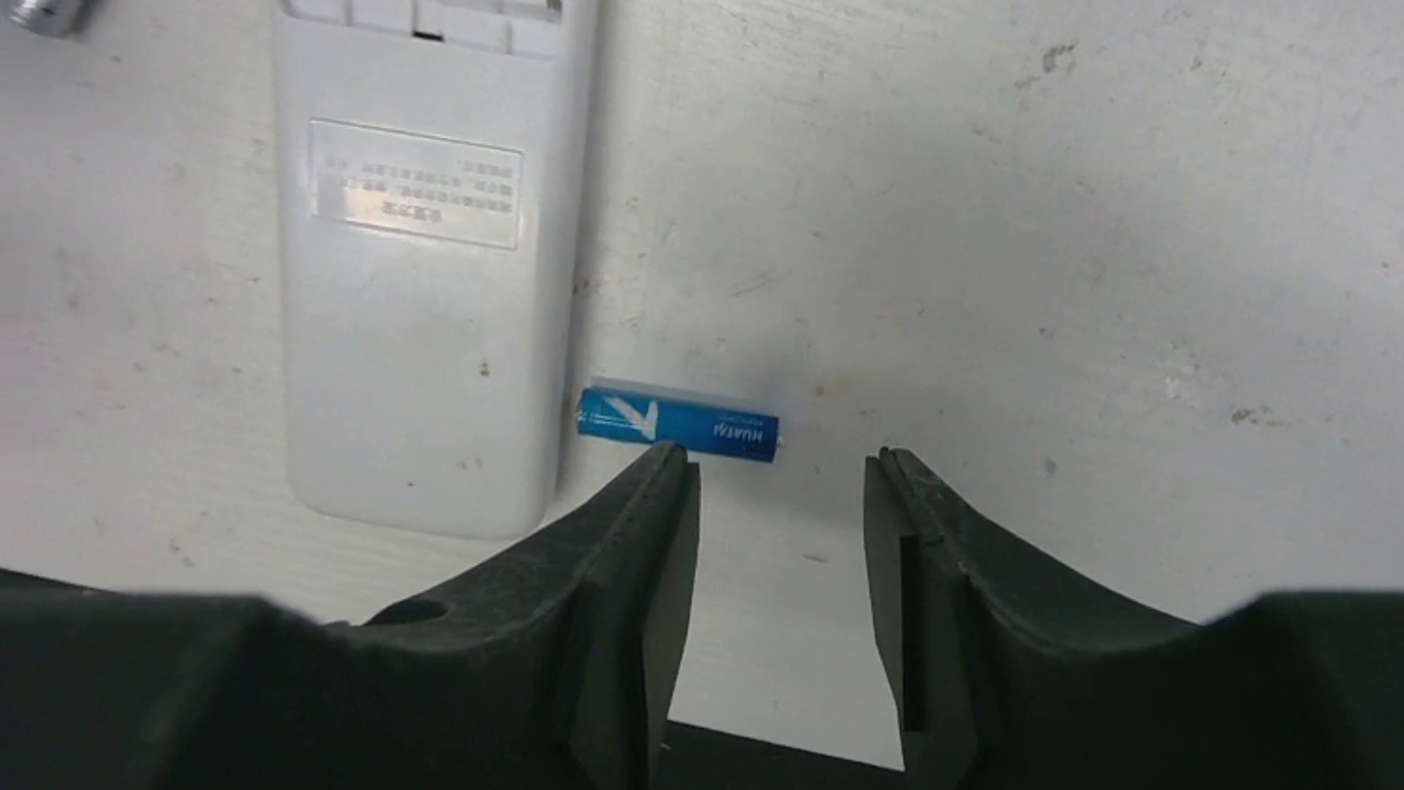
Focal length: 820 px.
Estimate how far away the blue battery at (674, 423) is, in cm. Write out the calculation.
Real size ≈ 4.3 cm
Edges: (579, 408), (777, 439)
Size in pixels = √((777 - 579)² + (439 - 408)²) = 200 px
Distance = focal length · real size / size in pixels = 820 · 4.3 / 200 = 17.6 cm
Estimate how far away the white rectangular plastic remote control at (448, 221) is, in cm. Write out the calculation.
Real size ≈ 5.3 cm
Edges: (282, 221), (575, 221)
Size in pixels = 575 - 282 = 293 px
Distance = focal length · real size / size in pixels = 820 · 5.3 / 293 = 14.8 cm
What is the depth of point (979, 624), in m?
0.07
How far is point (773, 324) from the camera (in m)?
0.17
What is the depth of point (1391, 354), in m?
0.18
